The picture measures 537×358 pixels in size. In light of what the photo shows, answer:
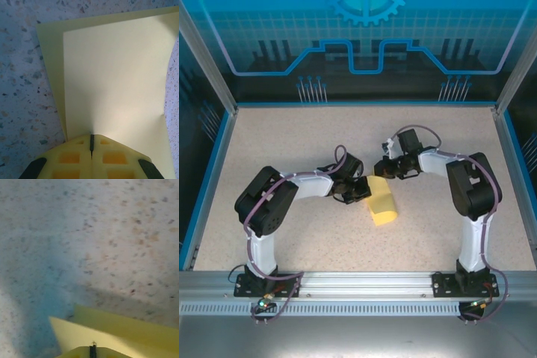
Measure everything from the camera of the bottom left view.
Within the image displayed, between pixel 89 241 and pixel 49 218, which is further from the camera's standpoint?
pixel 49 218

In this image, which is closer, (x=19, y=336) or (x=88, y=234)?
(x=88, y=234)

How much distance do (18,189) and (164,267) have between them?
14.3 centimetres

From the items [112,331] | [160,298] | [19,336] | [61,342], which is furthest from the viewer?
[19,336]

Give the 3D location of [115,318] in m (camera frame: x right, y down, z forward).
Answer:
(0.014, 0.027, 0.127)

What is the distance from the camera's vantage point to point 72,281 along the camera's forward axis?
0.497ft

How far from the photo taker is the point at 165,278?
105 mm

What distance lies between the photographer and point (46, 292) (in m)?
0.174

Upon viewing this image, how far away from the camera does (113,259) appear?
0.125m

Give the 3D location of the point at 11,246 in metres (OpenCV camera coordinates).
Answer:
(-0.069, -0.020, 0.210)

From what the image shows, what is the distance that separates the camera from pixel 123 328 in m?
0.124

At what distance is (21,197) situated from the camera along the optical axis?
0.627 feet

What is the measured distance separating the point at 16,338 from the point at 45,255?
0.093m

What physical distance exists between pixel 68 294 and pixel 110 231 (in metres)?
0.053

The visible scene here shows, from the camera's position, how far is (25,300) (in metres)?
0.198

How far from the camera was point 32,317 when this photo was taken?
19.1 centimetres

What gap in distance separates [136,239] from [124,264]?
0.048ft

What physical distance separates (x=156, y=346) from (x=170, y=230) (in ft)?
0.176

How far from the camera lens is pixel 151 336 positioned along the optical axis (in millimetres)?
111

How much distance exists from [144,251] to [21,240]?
119 millimetres

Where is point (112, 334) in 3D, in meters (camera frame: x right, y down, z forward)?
(0.013, 0.036, 0.129)

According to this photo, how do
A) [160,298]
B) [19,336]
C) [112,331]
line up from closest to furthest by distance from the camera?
[160,298], [112,331], [19,336]
